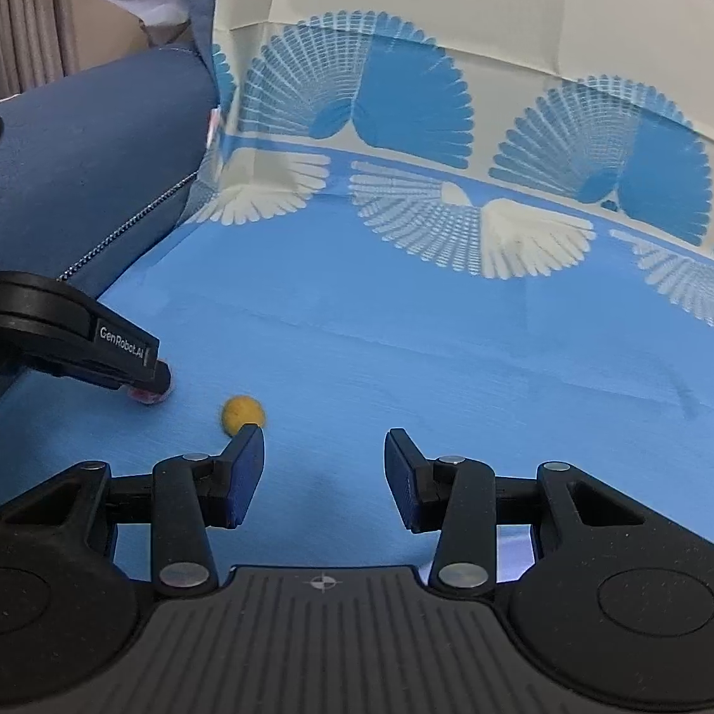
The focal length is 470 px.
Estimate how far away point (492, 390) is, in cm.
30.2
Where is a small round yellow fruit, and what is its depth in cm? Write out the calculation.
Pixel: (235, 409)
Opposite edges: (221, 420), (261, 407)
Apparent size = √((261 - 221)² + (420 - 407)²) = 42 px
True size ≈ 2.5 cm
Depth = focal length × true size / apparent size = 470 × 2.5 / 42 = 28.0 cm
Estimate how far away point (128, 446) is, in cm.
26.3
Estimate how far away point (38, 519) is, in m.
0.069
